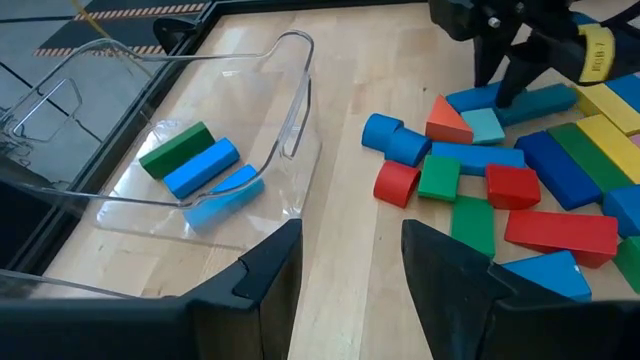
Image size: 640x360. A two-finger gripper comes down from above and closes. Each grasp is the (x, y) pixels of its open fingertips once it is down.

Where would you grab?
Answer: [[414, 137], [466, 109]]

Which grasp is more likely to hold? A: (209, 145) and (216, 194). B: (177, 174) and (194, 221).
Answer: B

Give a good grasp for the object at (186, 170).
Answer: [[165, 190], [246, 152]]

